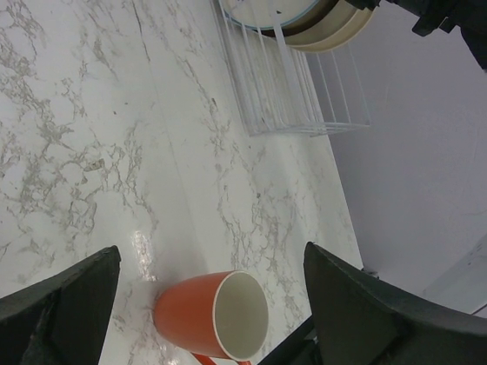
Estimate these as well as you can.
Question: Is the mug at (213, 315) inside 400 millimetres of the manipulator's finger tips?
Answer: Yes

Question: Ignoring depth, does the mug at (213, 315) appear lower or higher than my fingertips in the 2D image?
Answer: Lower

